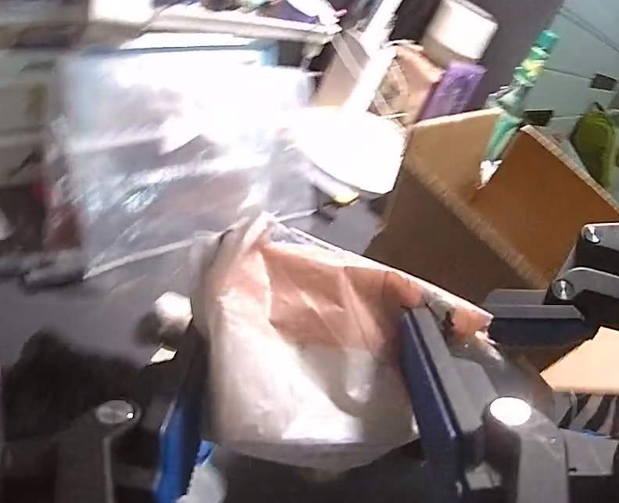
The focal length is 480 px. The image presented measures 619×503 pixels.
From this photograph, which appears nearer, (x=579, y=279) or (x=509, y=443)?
(x=509, y=443)

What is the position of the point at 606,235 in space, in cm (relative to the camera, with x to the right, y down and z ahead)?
(11.1, -0.3, 15.5)

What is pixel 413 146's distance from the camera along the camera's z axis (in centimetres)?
27.7

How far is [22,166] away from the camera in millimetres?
338

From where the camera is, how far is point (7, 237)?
1.019 feet

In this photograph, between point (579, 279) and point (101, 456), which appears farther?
point (579, 279)

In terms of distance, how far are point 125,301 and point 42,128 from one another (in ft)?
0.49

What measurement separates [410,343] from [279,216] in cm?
32.8

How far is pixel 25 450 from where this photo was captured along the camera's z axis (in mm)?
73

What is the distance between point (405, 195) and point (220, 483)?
19.7 centimetres

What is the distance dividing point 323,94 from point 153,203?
0.30 m

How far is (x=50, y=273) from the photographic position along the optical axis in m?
0.30

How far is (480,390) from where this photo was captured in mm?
94

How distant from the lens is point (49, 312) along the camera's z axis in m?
0.29

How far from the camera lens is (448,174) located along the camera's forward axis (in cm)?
34.9

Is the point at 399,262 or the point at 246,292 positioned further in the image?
the point at 399,262

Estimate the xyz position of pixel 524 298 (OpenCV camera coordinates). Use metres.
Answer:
(0.072, 0.017, 0.149)

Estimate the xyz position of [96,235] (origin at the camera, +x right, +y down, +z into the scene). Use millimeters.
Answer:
(-147, -9, 308)

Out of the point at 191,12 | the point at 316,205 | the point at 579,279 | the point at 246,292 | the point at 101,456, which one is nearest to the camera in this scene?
the point at 101,456

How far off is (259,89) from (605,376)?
33.4cm

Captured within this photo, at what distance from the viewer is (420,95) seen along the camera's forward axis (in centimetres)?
63.8

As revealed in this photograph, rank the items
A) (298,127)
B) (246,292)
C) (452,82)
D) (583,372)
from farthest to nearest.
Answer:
(452,82), (298,127), (583,372), (246,292)

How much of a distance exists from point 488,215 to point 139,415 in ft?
1.25
